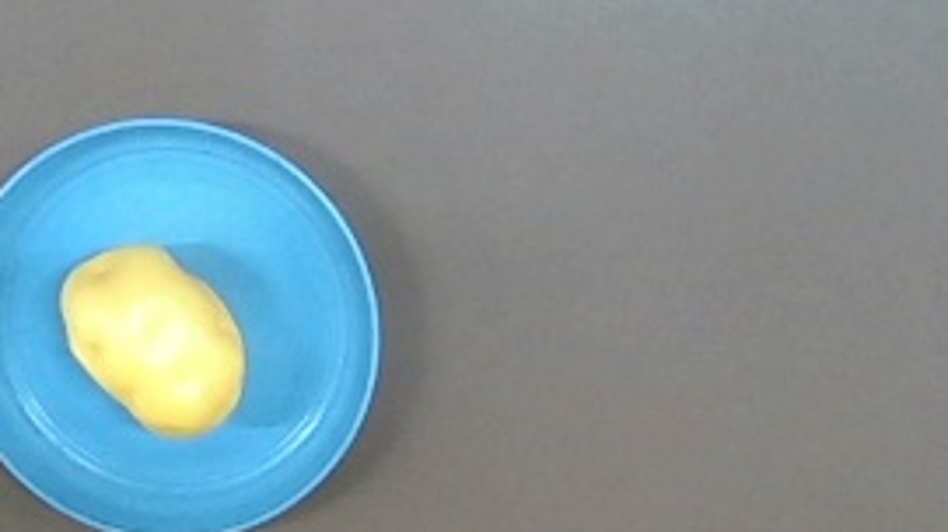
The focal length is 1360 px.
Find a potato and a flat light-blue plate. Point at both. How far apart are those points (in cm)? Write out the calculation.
Potato: pixel (155, 341), depth: about 57.6 cm
Flat light-blue plate: pixel (299, 390), depth: about 63.1 cm
Gap in the image plane: about 6.3 cm
Depth gap = 63.1 - 57.6 = 5.5 cm
Straight-line distance = sqrt(gap in the image plane^2 + depth gap^2) = sqrt(6.3^2 + 5.5^2) = 8.4 cm
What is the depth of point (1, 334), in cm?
62.9
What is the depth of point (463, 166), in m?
0.618
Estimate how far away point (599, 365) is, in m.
0.633
